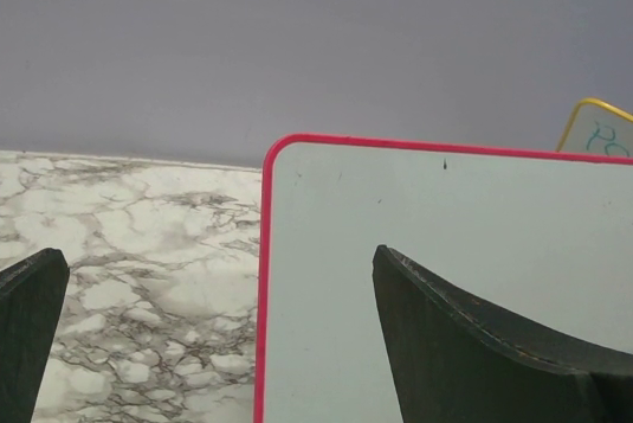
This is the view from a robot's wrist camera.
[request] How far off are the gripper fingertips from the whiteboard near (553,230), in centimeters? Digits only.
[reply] 35.1
